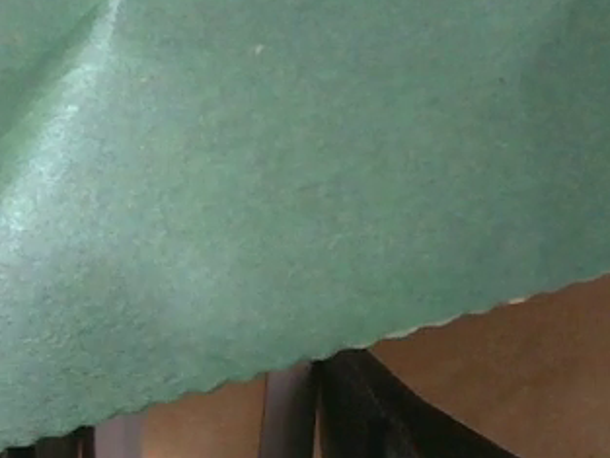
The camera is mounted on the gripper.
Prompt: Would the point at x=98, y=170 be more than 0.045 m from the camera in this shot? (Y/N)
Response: Y

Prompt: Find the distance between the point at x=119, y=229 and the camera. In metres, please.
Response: 0.080 m

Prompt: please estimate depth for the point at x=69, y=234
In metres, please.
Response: 0.080 m

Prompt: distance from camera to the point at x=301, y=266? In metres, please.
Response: 0.080 m

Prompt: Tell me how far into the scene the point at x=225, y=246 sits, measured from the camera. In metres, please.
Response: 0.080 m

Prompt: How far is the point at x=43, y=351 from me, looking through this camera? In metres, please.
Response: 0.077 m

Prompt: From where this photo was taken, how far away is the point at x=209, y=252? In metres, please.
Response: 0.080 m

